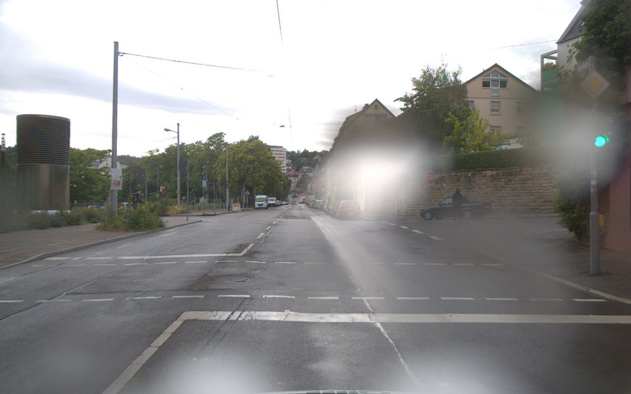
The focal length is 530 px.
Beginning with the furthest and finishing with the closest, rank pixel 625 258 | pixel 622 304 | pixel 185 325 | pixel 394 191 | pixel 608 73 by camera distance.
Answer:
pixel 394 191 > pixel 608 73 > pixel 625 258 > pixel 622 304 > pixel 185 325

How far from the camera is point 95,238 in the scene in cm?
1959

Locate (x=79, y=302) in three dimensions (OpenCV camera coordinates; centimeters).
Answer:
(-372, 160, 818)

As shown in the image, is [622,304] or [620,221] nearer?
[622,304]

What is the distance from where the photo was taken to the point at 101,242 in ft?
58.3

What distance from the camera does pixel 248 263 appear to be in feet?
40.3

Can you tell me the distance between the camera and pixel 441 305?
7696 millimetres

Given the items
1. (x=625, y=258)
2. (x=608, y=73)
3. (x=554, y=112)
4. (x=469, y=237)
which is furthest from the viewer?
(x=469, y=237)

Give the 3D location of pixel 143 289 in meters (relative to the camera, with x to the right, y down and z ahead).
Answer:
(-3.00, 1.54, 8.96)

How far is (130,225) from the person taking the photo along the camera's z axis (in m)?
23.1

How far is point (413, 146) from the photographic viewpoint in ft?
134

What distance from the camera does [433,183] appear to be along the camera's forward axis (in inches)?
1421

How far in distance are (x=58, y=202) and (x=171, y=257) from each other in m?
17.6

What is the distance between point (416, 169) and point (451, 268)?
28.4m

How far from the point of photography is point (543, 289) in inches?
364

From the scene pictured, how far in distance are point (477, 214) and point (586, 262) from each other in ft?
62.7

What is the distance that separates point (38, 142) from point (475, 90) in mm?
51014

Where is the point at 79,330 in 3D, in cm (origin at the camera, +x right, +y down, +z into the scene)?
(-292, 158, 642)

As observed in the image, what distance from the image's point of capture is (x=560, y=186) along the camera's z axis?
1449 cm

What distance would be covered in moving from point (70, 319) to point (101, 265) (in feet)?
19.5

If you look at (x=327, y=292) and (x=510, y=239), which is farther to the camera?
(x=510, y=239)

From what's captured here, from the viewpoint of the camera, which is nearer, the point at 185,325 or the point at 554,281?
the point at 185,325

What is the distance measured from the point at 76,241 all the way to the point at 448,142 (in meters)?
27.9
